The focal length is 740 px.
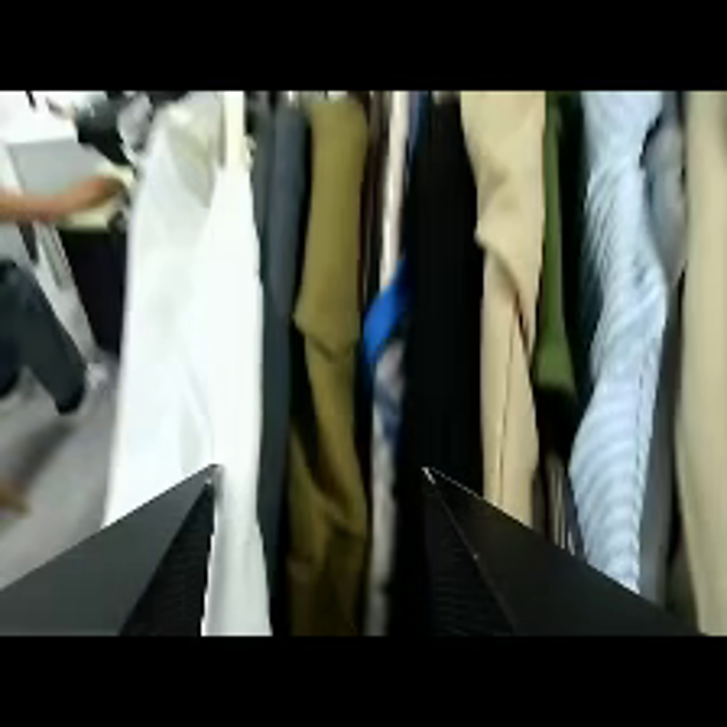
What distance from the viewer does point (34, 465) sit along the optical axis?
250.6 cm

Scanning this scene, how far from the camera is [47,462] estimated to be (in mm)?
2515

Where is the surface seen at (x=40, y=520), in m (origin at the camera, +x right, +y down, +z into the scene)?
(-0.837, 0.357, 2.262)

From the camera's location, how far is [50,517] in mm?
2271

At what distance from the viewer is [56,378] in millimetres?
2530

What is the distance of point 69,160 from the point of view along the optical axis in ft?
10.215

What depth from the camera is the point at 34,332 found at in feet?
7.818

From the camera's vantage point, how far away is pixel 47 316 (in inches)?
93.90

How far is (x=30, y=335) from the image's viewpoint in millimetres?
2386

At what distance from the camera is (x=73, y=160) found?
311.2cm
